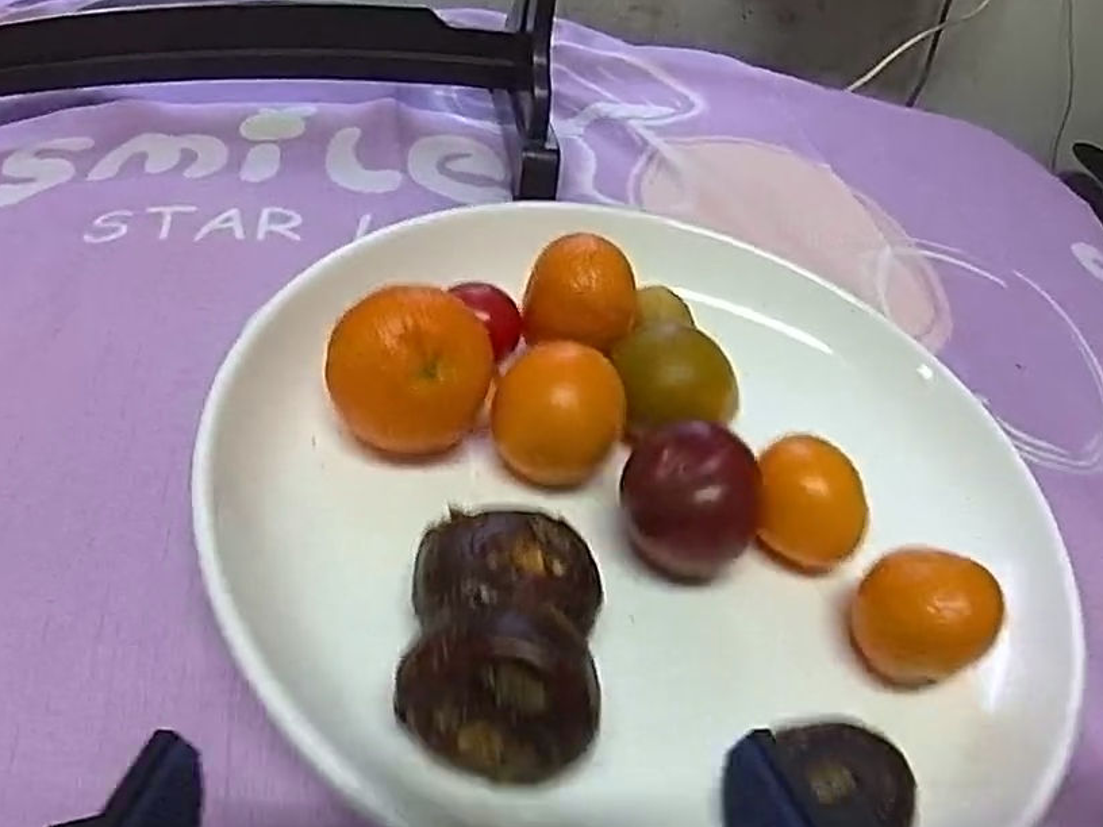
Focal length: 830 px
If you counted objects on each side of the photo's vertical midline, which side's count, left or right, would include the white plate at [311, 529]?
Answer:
left
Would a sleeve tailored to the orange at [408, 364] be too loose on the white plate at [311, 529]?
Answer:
no
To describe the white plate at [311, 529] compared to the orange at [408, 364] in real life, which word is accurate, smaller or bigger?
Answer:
bigger
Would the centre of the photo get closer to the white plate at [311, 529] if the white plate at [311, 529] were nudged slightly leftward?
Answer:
no
